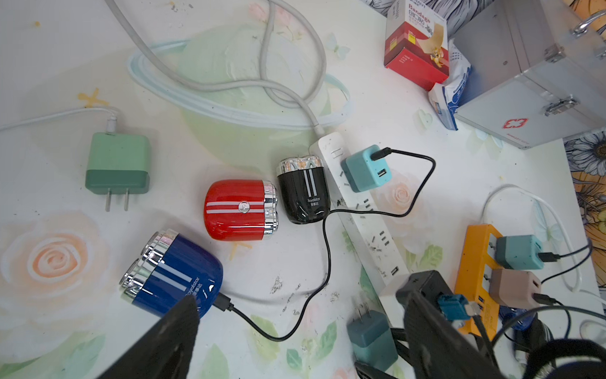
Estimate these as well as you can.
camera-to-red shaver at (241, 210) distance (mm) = 230
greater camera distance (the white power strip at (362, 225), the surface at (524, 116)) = surface at (524, 116)
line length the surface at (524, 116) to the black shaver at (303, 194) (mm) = 460
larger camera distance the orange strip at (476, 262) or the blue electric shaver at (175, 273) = orange strip
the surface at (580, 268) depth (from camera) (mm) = 532
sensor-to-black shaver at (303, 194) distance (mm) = 260
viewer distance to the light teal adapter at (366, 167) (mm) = 255
